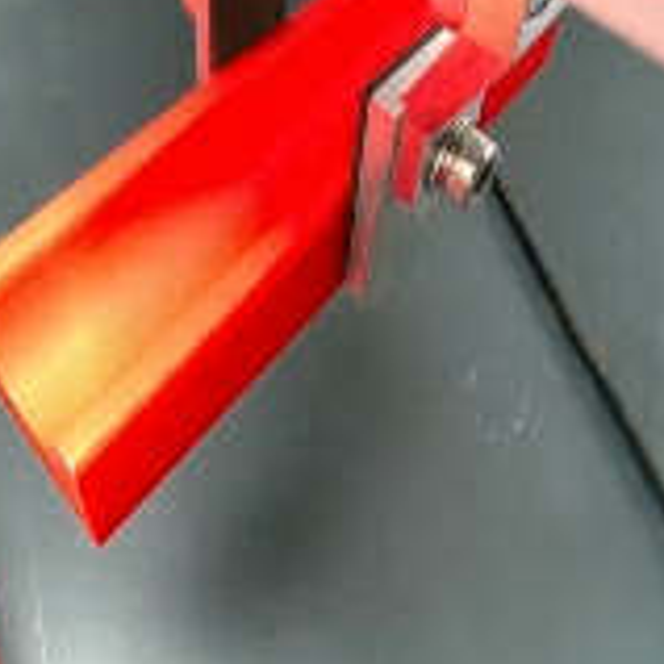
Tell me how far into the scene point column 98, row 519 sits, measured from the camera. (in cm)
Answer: It's about 10.3 centimetres away.
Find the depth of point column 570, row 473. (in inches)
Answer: Approximately 11.5 inches.
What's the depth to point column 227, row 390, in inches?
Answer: Somewhere near 4.7 inches.
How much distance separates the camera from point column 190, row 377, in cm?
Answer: I'd estimate 10.7 centimetres.
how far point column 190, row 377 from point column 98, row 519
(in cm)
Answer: Approximately 2.3 centimetres.
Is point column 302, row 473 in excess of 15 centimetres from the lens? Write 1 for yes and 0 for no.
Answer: 1
